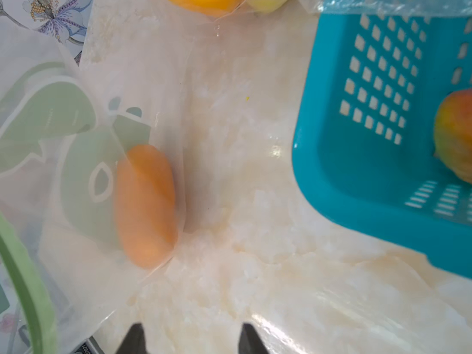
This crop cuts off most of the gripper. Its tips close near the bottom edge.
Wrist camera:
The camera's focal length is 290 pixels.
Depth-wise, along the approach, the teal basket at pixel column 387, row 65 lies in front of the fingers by 11.2 cm.
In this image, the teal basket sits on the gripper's right.
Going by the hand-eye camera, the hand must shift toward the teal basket up.
